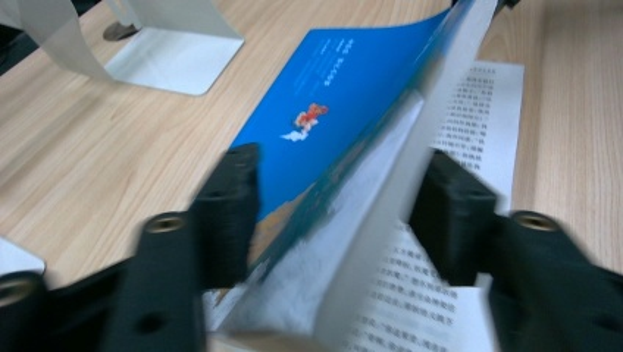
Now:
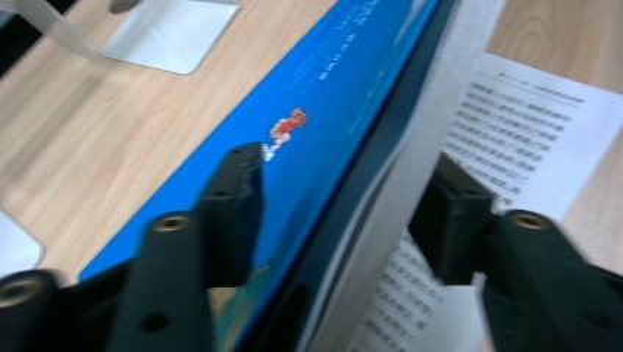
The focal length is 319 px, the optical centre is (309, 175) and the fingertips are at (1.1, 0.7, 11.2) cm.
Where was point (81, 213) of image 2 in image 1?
[90, 224]
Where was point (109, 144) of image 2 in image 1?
[118, 157]
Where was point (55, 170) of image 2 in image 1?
[52, 184]
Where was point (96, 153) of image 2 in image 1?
[103, 166]
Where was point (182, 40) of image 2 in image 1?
[188, 67]
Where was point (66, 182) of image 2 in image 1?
[69, 195]
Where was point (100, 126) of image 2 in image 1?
[105, 142]
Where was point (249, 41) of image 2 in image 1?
[257, 70]
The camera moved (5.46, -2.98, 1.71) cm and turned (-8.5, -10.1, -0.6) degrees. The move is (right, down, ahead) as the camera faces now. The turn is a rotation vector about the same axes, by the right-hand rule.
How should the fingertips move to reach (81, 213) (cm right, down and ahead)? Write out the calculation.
Match in image 1: (90, 224)
Lens distortion: small
Without the rotation = (90, 224) rotated by (8.5, 10.1, 0.6) degrees = (166, 172)
Disparity in x = 166 - 81 = 85 px
Pixels from centre = 166 - 309 = -143 px
Depth = (focal length × move right - pixels from centre × move ahead) / disparity = (319 × 5.46 - (-143) × 1.71) / 85 = (1741.74 - (-244.53)) / 85 = 1986.27 / 85 = 23.4 cm
Right of the camera ≈ -17.0 cm
Down from the camera ≈ 2.8 cm
Offset = (right, down, depth) - fingertips = (-17.0, 2.8, 23.4) - (1.1, 0.7, 11.2) = (-18.1, 2.1, 12.2) cm
Between the fingers? no
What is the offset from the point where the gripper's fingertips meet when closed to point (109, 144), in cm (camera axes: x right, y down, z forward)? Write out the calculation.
Match in image 1: (118, 157)
Lens distortion: small
Without the rotation = (118, 157) rotated by (8.5, 10.1, 0.6) degrees = (185, 111)
Disparity in x = 185 - 109 = 76 px
Pixels from centre = 185 - 309 = -124 px
Depth = (focal length × move right - pixels from centre × move ahead) / disparity = (319 × 5.46 - (-124) × 1.71) / 76 = (1741.74 - (-212.04)) / 76 = 1953.78 / 76 = 25.7 cm
Right of the camera ≈ -16.3 cm
Down from the camera ≈ -2.5 cm
Offset = (right, down, depth) - fingertips = (-16.3, -2.5, 25.7) - (1.1, 0.7, 11.2) = (-17.4, -3.2, 14.5) cm
Between the fingers? no
